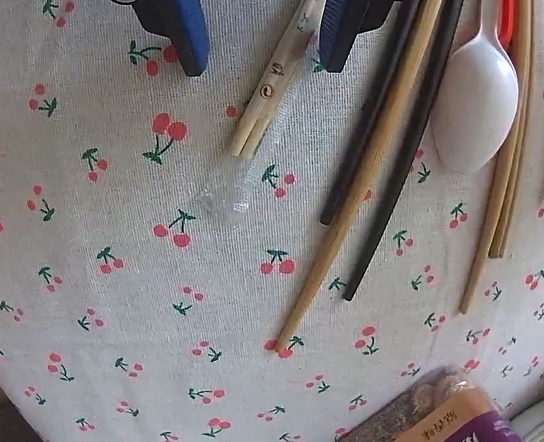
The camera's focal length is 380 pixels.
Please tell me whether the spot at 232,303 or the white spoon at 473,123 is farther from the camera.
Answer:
spot at 232,303
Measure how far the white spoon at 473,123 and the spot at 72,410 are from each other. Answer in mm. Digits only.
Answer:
236
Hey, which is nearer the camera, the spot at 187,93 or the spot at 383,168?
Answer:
spot at 187,93
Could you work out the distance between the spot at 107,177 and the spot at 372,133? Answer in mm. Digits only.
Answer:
98
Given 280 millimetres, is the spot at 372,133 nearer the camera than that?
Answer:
yes
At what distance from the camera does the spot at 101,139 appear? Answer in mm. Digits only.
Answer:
122
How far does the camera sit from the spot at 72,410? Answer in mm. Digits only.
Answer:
168
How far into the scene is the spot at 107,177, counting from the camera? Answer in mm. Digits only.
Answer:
127
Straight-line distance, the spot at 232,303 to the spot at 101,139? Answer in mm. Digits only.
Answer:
83
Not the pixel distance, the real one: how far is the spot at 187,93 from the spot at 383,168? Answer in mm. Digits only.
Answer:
80
